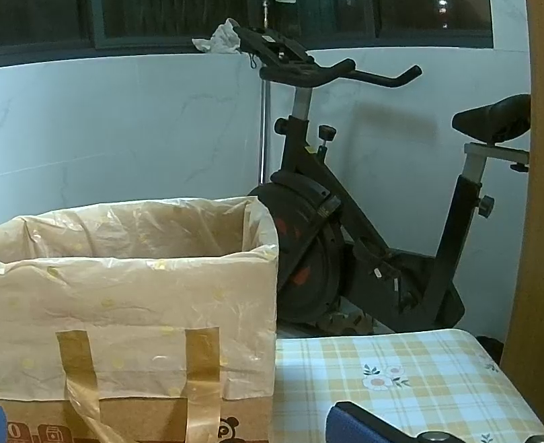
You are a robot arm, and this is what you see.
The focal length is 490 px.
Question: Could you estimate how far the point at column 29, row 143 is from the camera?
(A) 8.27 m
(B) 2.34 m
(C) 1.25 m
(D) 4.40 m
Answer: C

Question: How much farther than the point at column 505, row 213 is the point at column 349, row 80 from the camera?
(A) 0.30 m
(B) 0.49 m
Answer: A

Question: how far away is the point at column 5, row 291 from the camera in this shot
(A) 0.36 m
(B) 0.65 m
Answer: A

